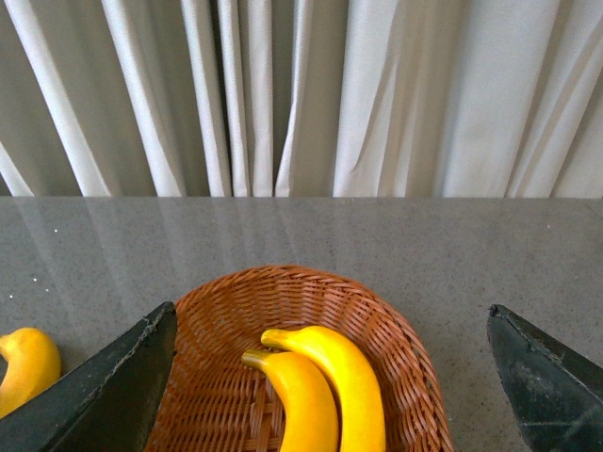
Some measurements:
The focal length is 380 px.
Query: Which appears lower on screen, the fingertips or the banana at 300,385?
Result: In the shot, the banana at 300,385 appears lower than the fingertips.
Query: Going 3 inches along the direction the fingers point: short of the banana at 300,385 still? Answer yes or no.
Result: Yes.
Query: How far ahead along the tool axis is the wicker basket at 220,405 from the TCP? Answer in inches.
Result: The wicker basket at 220,405: 4.8 inches.
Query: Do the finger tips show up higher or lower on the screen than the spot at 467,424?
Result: The finger tips are higher in the 2D image.
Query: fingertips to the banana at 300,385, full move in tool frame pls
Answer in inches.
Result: The hand-frame displacement from the fingertips to the banana at 300,385 is 0.4 inches to the left, 6.9 inches down and 4.4 inches forward.
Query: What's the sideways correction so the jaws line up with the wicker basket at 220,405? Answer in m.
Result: 0.076 metres to the left to line up with the wicker basket at 220,405.
